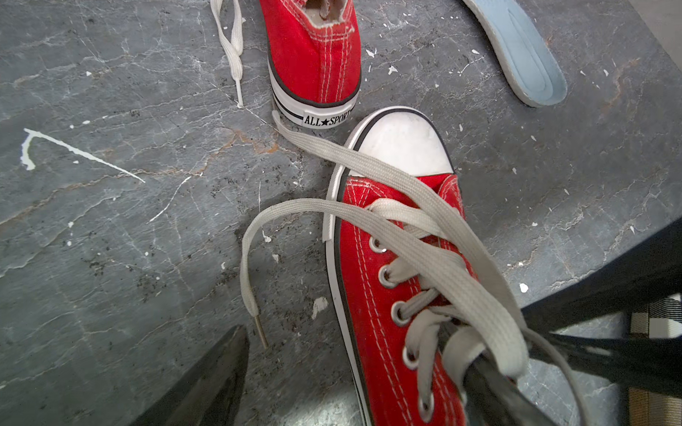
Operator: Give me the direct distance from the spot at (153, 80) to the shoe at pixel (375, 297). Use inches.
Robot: ~7.7 inches
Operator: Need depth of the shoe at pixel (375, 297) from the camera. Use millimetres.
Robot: It's about 118 millimetres away.
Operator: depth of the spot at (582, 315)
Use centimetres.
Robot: The depth is 9.7 centimetres.
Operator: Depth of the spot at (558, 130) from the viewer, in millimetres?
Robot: I'd estimate 257 millimetres.
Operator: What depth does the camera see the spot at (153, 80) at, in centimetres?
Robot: 16.6 centimetres.
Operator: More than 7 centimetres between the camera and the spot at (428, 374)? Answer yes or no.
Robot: Yes.
